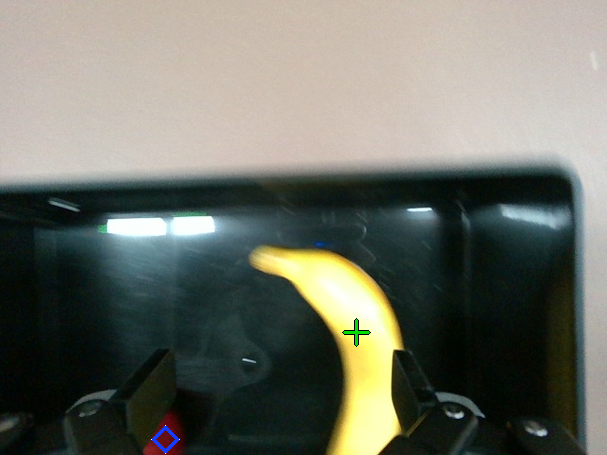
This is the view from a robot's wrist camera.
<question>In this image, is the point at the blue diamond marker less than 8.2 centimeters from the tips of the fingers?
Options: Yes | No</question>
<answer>No</answer>
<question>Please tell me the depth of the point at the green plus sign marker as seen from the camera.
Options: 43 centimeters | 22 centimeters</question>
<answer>22 centimeters</answer>
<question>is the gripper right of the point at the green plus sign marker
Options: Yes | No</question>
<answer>No</answer>
